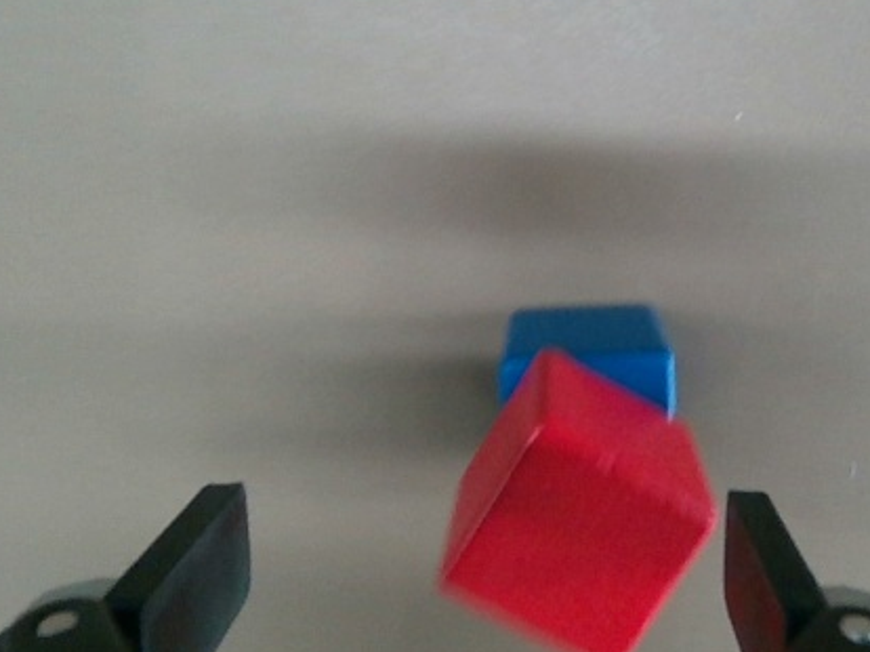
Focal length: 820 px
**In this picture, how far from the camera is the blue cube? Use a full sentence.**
From the lens, the blue cube is about 0.240 meters away.

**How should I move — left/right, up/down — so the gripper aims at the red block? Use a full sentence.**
In the wrist camera view, aligning the jaws with the red block takes a move of 0.019 meters right and 0.009 meters down.

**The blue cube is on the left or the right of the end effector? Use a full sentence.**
From the hand's current position, the blue cube is to the right.

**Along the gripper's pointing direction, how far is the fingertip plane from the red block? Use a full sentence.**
The remaining forward travel before the fingers are even with the red block is 0.015 meters.

